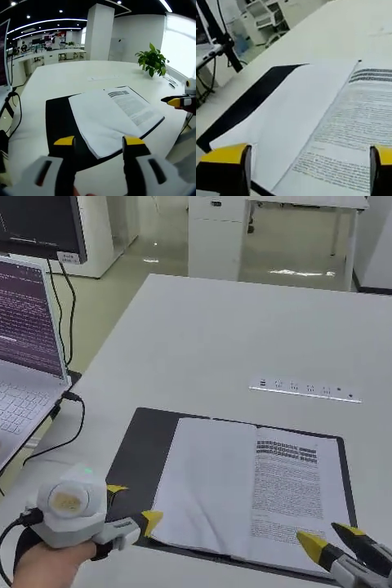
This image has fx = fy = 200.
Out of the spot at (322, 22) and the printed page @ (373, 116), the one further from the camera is the spot at (322, 22).
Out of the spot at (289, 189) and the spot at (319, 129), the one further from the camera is the spot at (319, 129).
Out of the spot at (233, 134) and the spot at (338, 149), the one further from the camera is the spot at (233, 134).
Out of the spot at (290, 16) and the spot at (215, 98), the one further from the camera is the spot at (290, 16).
